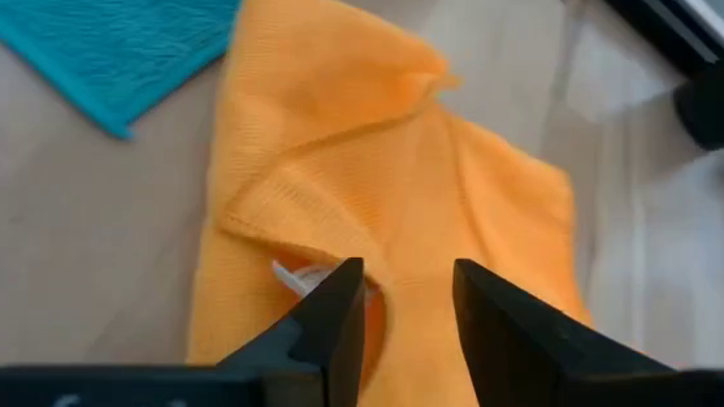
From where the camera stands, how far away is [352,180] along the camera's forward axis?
0.16m

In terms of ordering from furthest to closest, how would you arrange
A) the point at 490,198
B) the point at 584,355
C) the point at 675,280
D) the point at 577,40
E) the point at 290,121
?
the point at 577,40 > the point at 675,280 > the point at 490,198 > the point at 290,121 > the point at 584,355

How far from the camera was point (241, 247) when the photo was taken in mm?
135

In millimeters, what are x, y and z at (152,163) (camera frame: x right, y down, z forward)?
(-71, -14, 143)

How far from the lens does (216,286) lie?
5.11 inches

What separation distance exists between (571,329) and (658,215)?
27.7 cm

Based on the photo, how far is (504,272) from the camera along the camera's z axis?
190 mm

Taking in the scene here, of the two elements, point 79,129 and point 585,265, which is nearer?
point 79,129

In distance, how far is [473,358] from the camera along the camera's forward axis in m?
0.09

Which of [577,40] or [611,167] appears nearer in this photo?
[611,167]

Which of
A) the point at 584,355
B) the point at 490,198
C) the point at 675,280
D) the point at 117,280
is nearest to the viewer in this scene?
the point at 584,355

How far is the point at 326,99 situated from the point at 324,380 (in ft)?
0.40

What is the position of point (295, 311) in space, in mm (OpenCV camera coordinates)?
(-12, 19, 75)

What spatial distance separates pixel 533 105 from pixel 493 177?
0.274 ft

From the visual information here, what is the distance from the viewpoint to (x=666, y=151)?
330 millimetres

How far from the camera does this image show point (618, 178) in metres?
0.28

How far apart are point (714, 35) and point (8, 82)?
51.7cm

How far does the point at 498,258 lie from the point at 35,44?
19.2 centimetres

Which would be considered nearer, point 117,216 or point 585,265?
point 117,216

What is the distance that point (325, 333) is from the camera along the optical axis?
6.7 cm

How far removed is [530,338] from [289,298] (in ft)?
0.29

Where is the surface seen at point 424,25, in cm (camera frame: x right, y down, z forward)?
(3.5, -10.1, 24.1)

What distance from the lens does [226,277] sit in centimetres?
13.1
